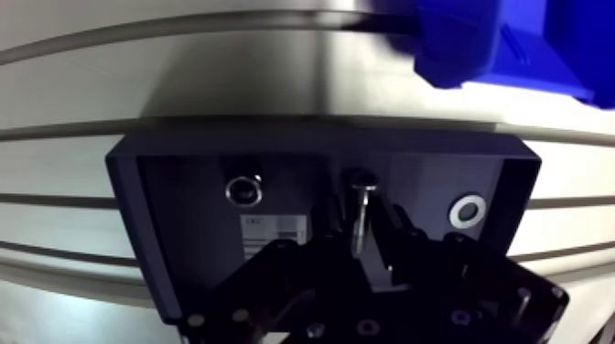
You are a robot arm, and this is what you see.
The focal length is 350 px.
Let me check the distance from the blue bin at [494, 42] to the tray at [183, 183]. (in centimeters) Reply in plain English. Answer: They're about 15.6 cm apart.
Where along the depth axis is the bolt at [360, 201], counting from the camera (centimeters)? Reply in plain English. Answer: That's 16.9 cm.
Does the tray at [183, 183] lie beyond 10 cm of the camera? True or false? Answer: True
